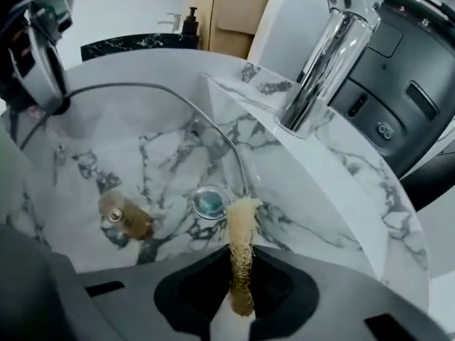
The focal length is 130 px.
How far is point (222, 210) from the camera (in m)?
0.20
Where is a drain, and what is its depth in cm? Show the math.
Pixel: (208, 200)
Edge pixels: (192, 202), (226, 202)
Size in the image = 226 - 192 = 34 px
Physical size ≈ 5.5 cm
Distance from the camera = focal length * physical size / size in the image = 130 * 5.5 / 34 = 21.0 cm
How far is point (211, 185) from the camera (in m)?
0.22
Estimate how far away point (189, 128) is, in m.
0.29
